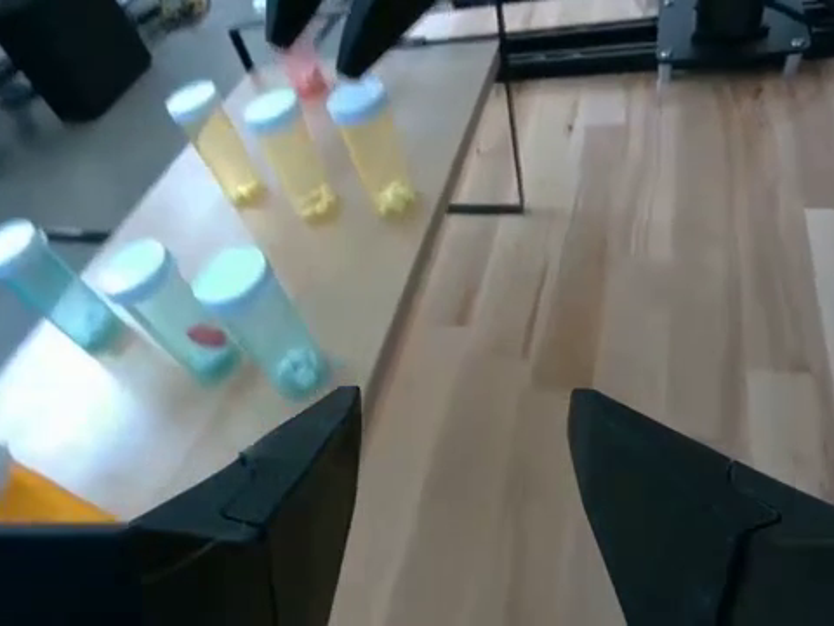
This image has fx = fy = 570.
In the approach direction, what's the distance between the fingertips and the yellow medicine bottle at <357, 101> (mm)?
157mm
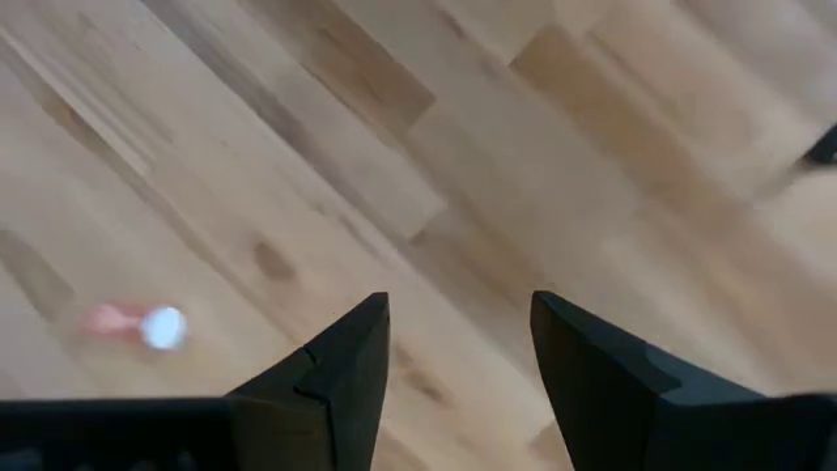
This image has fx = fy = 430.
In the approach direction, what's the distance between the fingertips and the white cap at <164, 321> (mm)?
141mm
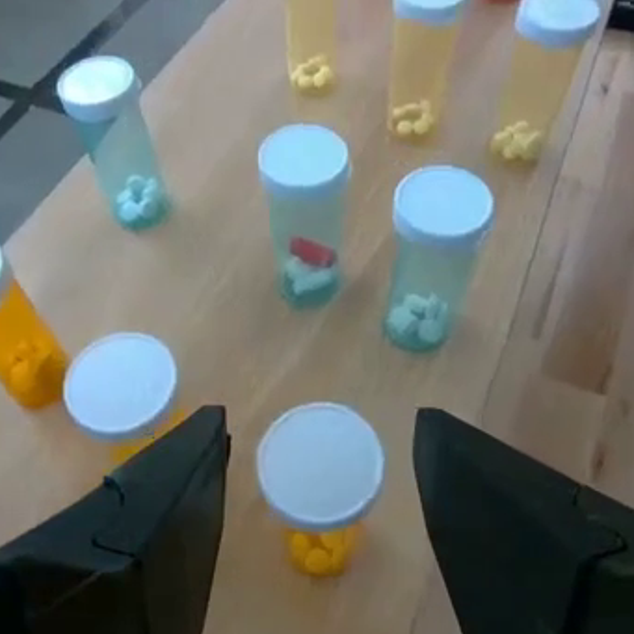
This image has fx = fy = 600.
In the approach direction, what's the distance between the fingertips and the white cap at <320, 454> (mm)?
13mm
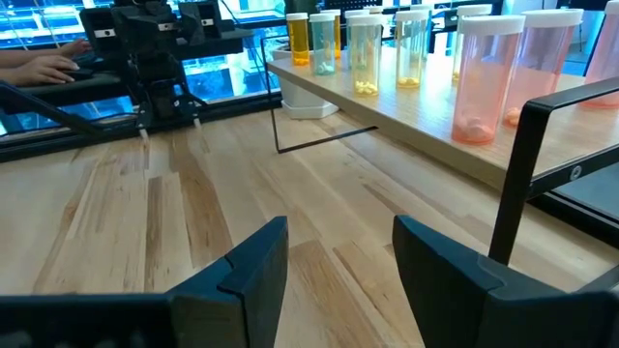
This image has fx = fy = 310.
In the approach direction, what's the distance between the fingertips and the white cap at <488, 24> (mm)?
68mm
